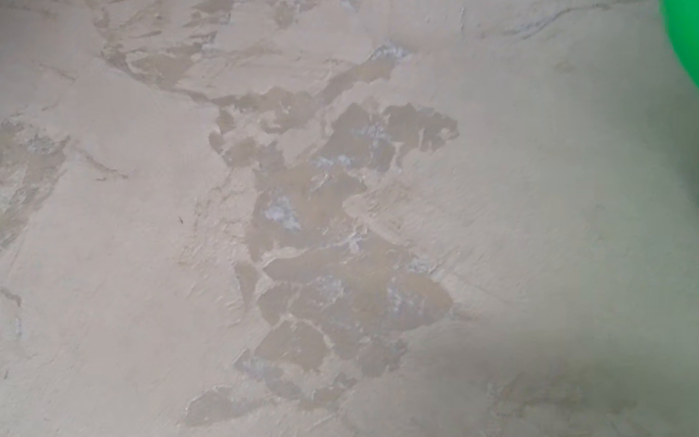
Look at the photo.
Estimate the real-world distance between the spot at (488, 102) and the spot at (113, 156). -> 8 in
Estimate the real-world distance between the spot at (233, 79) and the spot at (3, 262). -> 6 in
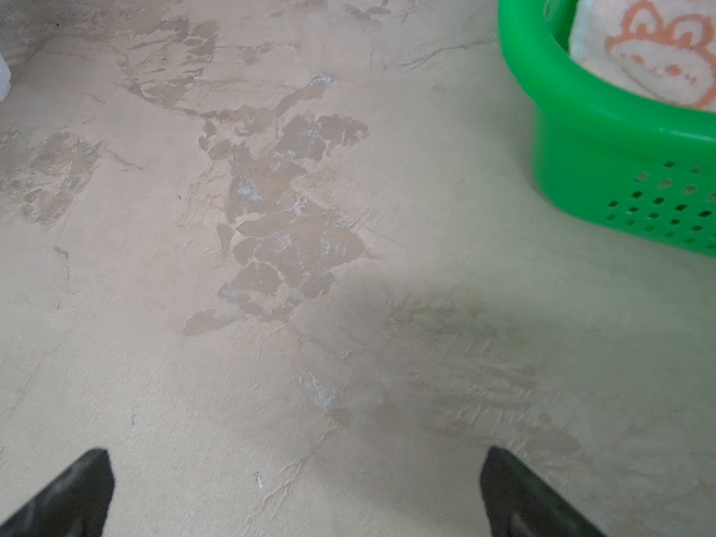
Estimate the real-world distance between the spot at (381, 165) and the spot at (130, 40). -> 12 in
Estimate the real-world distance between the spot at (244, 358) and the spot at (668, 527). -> 7 in
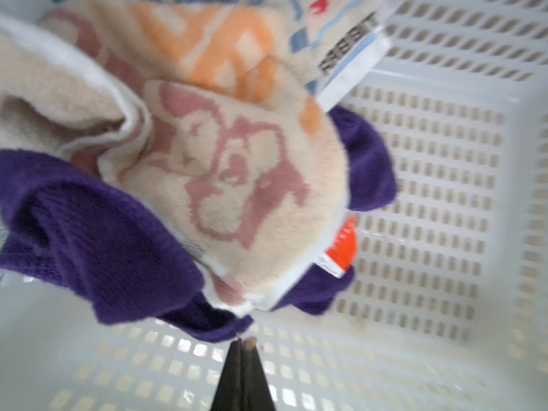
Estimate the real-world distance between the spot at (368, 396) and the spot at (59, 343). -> 7 in
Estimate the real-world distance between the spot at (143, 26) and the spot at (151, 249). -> 4 in
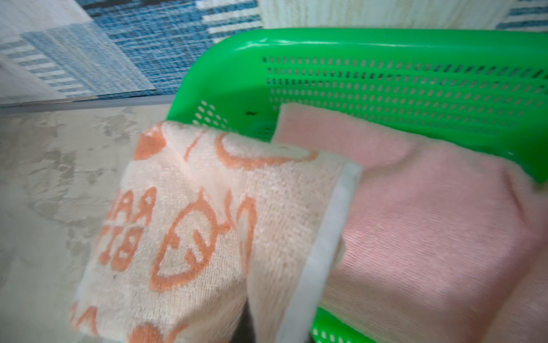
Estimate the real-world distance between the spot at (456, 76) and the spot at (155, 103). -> 15 in
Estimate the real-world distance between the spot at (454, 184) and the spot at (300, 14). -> 9 in
